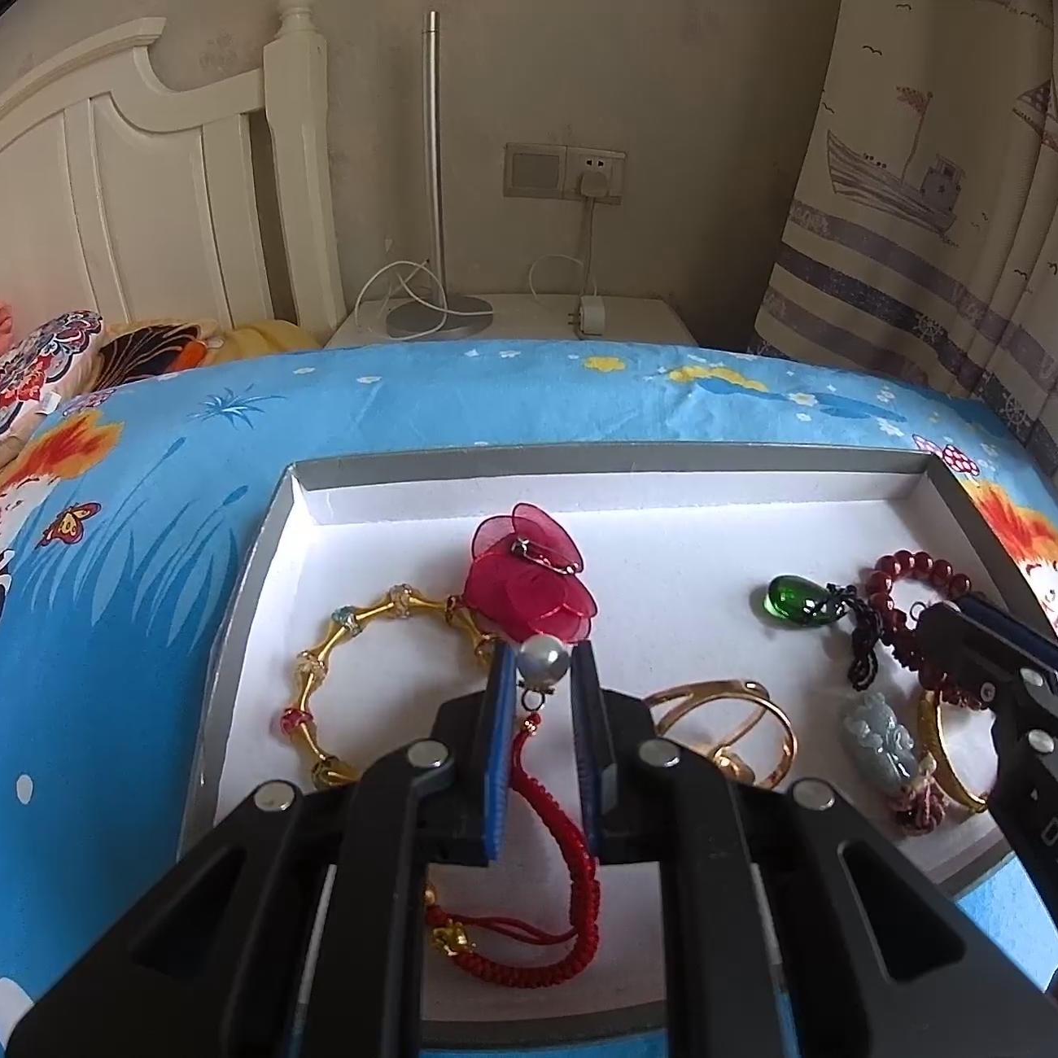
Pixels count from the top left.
[INFO] larger camera distance the bed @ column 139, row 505 or the green pendant @ column 790, row 603: the bed
[INFO] depth of the tray: 4.7 inches
[INFO] the red flower width (real): 1.7 inches
[INFO] dist the jade pendant @ column 884, row 741 to the tray @ column 241, row 636: 7.4 inches
[INFO] the grey pearl depth estimate: 4.7 inches
